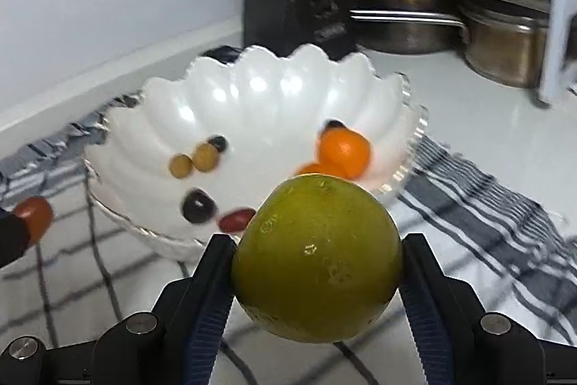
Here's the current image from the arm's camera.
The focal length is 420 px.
[request] Should a person facing the camera turn right to look at the red date located at (33, 215)?
A. no
B. yes
[reply] B.
[request] From the camera's view, is it untrue that the red date located at (33, 215) is not to the right of the big round green fruit located at (316, 258)?
A. yes
B. no
[reply] B.
[request] If a torch held at the camera lights two identical objects, which ends up lit more weakly, the red date located at (33, 215) or the big round green fruit located at (316, 258)?
A. the big round green fruit
B. the red date
[reply] B.
